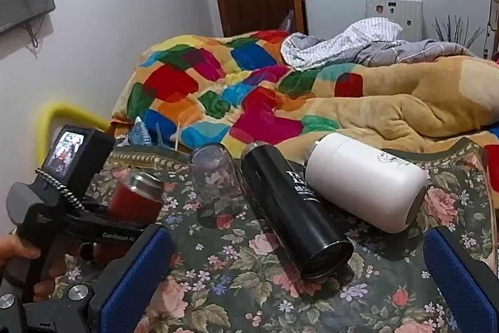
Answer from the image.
**Between the multicoloured blanket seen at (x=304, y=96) and the white flask seen at (x=366, y=180), which is at greater depth?**
Seen from the camera, of the multicoloured blanket and the white flask seen at (x=366, y=180) the further one is the multicoloured blanket.

**Could you tell me whether the black flask seen at (x=293, y=212) would fit into a gap 4.4in wide? Answer yes or no.**
yes

**Which one is closer to the lens, the black flask seen at (x=293, y=212) or the yellow rail, in this image?**
Comparing the black flask seen at (x=293, y=212) with the yellow rail, the nearer to the camera is the black flask.

